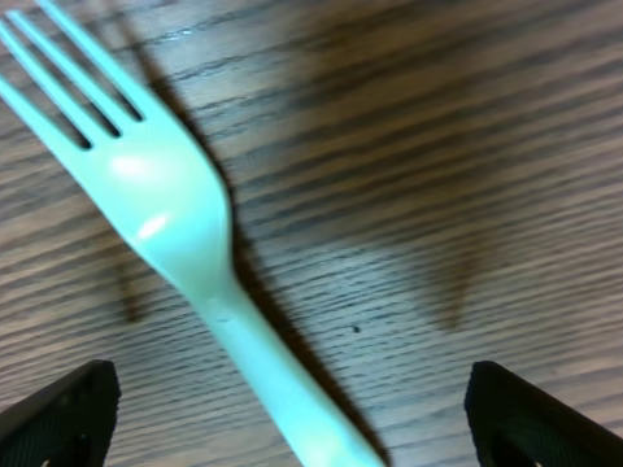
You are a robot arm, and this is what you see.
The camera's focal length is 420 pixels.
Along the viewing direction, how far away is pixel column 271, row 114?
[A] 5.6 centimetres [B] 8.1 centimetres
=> B
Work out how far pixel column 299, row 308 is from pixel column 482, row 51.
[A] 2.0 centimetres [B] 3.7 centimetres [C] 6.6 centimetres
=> C
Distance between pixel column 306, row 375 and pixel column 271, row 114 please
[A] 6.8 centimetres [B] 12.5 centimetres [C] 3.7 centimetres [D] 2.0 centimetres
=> A
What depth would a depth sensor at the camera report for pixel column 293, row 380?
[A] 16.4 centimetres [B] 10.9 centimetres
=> B
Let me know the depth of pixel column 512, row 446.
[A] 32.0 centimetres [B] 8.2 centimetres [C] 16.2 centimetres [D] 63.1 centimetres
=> B
